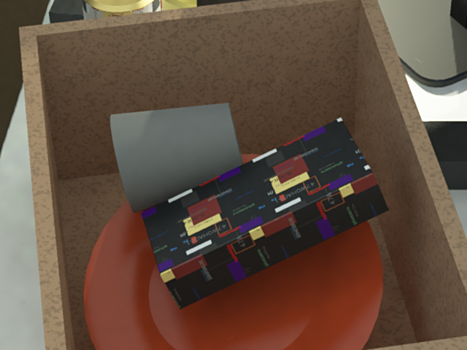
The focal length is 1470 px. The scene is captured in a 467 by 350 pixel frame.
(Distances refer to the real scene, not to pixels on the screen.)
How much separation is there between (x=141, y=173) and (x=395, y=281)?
0.815 feet

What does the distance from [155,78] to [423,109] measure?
277mm

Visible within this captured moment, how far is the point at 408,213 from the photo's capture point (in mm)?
1157

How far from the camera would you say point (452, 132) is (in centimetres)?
131.7

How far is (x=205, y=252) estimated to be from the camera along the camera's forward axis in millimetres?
1076

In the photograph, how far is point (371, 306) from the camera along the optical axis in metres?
1.118

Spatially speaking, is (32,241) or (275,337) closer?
(275,337)

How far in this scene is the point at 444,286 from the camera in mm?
1063

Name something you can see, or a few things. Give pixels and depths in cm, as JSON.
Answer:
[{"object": "box", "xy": [262, 213], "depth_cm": 108.6}]

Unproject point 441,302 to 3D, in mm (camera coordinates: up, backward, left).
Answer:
(-94, -1082, -152)

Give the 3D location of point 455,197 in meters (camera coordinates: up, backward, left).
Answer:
(-0.020, -1.307, -0.197)

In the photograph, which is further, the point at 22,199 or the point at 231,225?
the point at 22,199

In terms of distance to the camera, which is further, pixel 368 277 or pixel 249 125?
pixel 249 125

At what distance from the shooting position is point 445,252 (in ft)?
3.437

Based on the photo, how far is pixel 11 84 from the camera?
7.059 ft

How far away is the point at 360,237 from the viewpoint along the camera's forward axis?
1.152 meters

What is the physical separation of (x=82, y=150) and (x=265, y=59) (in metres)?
0.184

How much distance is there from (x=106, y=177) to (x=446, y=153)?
0.999 ft
